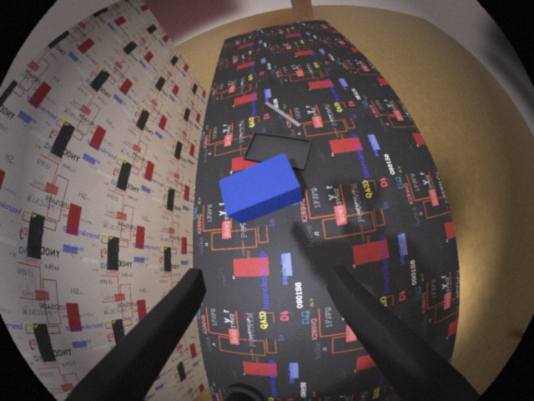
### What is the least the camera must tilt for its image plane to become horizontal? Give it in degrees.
Approx. 23°.

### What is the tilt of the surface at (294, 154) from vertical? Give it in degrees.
Approx. 90°.

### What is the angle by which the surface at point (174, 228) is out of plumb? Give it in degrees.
Approx. 0°.

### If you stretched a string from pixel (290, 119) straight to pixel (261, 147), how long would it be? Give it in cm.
Approx. 10 cm.

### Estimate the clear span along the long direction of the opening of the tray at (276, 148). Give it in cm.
Approx. 13 cm.

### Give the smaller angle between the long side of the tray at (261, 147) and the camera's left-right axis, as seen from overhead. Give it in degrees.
Approx. 19°.

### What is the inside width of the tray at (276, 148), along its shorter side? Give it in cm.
Approx. 7 cm.

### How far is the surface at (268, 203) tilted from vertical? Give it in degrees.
Approx. 1°.

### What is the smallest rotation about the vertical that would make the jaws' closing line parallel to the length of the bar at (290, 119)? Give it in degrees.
Approx. 53°.

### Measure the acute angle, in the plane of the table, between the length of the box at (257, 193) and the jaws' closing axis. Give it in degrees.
Approx. 17°.

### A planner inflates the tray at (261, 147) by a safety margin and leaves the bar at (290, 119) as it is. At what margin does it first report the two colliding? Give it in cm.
Approx. 3 cm.

